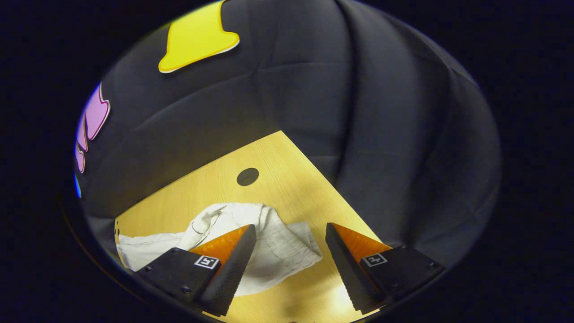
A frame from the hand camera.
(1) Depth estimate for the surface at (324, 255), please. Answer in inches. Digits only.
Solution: 6.3
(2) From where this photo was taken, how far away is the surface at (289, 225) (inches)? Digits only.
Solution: 7.8
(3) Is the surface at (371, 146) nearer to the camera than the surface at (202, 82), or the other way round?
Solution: surface at (202, 82)
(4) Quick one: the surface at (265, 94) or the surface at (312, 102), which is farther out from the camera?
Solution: surface at (312, 102)
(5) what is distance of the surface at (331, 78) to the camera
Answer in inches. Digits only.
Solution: 12.2
